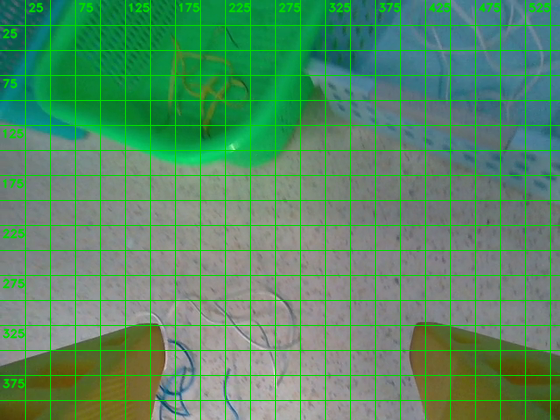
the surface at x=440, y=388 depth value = 7.8 cm
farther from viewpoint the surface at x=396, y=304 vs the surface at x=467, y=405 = the surface at x=396, y=304
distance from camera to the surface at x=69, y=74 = 32.4 cm
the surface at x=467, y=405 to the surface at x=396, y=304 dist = 18.2 cm
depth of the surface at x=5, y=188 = 43.9 cm
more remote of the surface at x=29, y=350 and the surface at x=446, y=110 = the surface at x=29, y=350
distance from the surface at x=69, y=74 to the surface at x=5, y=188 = 21.8 cm
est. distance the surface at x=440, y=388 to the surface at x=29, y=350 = 41.1 cm
